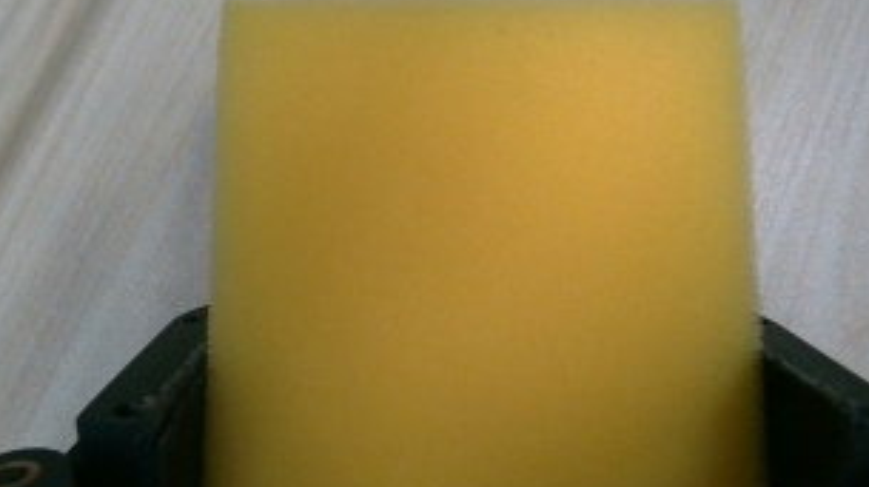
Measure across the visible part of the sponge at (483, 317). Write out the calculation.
True span ~ 6.7 cm
Opposite edges: (212, 317), (756, 317)
Apparent span = 756 - 212 = 544 px
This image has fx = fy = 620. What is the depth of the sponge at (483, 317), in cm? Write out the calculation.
Depth = focal length * true span / apparent span = 620 * 6.7 / 544 = 7.6 cm
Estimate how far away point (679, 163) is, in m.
0.075
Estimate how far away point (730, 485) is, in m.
0.074
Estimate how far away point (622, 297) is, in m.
0.073
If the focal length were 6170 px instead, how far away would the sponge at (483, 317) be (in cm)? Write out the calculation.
Depth = focal length * true span / apparent span = 6170 * 6.7 / 544 = 76.0 cm
